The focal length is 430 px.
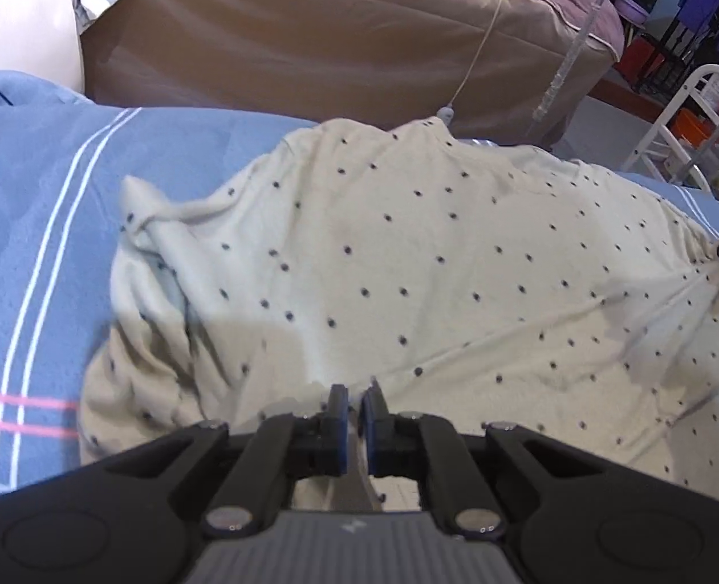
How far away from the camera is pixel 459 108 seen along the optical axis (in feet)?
3.134

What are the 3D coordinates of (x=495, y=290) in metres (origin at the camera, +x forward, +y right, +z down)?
(0.241, 0.080, -0.001)

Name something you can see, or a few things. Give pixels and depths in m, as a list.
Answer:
- cream polka-dot shirt (434, 281): 0.233 m
- blue striped bedsheet (17, 246): 0.181 m

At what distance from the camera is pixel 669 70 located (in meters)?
1.797

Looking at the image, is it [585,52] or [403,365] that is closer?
[403,365]

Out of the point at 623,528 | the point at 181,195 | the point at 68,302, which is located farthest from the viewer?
the point at 181,195

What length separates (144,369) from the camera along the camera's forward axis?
0.156 m

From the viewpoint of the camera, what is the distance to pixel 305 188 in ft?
0.752

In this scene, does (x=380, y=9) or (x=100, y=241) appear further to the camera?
(x=380, y=9)

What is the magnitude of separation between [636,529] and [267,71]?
95.1 cm

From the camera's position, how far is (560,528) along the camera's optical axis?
54 mm

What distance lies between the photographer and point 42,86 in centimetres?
28.9

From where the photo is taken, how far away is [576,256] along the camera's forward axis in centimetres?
27.1

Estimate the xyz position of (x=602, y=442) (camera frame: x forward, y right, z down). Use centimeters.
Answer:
(21.1, 14.5, 8.9)

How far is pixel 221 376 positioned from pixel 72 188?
15.7cm

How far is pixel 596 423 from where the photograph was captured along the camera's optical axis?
0.217 meters

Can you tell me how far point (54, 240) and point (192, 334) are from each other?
0.112 metres

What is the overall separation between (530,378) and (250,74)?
85.3 centimetres
